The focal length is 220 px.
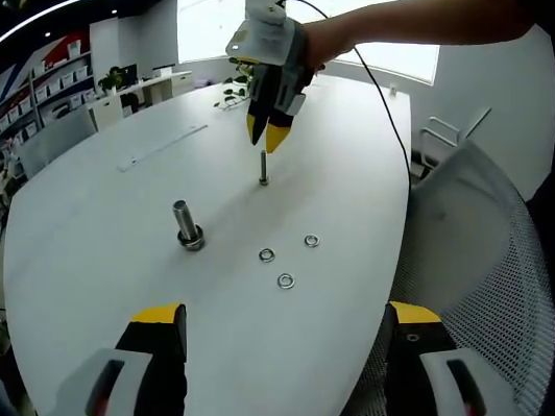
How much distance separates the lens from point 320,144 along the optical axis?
0.511 metres

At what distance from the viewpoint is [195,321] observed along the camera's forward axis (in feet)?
0.633

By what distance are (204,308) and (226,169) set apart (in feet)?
0.902

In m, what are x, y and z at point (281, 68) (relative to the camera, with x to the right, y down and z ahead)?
(0.005, -0.188, 0.254)

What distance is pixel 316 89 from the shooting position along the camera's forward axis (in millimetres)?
1115

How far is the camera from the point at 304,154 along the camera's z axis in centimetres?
46.4

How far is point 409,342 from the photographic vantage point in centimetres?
6.6

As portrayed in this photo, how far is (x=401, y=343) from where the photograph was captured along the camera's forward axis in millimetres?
67

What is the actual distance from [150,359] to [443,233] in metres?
0.333

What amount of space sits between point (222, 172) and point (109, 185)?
0.270 m

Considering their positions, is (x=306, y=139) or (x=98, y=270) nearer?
(x=98, y=270)

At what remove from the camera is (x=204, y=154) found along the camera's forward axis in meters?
0.464

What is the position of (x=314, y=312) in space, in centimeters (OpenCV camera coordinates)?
(3.8, 10.6, 20.6)

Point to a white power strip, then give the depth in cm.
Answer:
[164,146], 50.8 cm

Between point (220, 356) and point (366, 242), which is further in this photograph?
point (366, 242)

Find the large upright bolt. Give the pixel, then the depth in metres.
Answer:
(185, 223), 0.241 metres

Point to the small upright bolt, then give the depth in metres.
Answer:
[264,168], 0.357 metres

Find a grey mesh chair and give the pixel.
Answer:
(465, 239)

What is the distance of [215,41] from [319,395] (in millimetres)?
3758

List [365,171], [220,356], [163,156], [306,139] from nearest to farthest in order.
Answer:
[220,356]
[365,171]
[163,156]
[306,139]

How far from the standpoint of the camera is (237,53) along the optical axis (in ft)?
0.628
